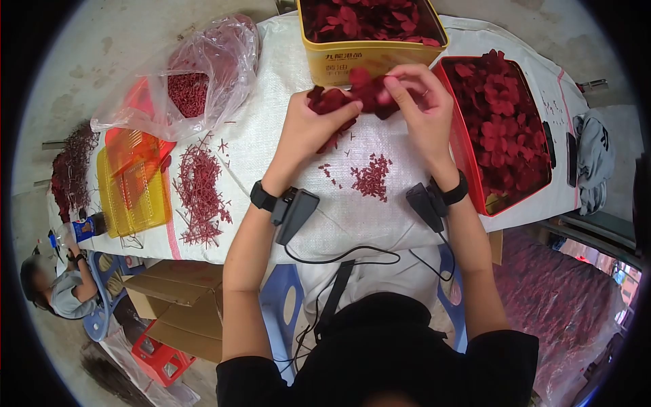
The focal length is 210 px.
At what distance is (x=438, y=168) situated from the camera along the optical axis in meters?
0.229

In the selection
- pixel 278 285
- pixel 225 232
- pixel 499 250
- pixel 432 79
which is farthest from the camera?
pixel 499 250

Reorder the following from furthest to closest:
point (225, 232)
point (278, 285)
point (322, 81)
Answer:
point (278, 285) → point (225, 232) → point (322, 81)

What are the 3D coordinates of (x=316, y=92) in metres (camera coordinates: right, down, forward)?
(-0.017, -0.129, 0.212)

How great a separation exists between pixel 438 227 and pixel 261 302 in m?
0.350

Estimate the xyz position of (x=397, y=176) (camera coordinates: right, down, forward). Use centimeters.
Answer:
(10.2, -4.6, 30.8)

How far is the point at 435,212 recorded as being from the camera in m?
0.251

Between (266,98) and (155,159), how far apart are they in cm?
25.3

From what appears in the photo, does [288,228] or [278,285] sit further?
[278,285]

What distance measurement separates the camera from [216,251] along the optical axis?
331 mm

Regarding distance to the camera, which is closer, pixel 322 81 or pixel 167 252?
pixel 322 81

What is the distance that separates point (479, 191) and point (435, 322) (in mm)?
1119

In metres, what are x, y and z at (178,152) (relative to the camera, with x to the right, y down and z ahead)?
(-0.286, -0.101, 0.304)

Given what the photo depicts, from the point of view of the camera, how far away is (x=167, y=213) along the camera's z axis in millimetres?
317

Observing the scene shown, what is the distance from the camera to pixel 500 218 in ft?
1.013

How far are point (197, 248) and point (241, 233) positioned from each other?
149mm

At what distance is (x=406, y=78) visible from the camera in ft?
0.613

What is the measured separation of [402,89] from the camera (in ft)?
0.612

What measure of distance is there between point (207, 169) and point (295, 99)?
197 mm

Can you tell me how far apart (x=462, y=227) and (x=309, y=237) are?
0.771ft

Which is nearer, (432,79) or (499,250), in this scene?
(432,79)

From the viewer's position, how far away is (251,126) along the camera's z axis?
299mm

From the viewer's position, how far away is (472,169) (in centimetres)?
25.7
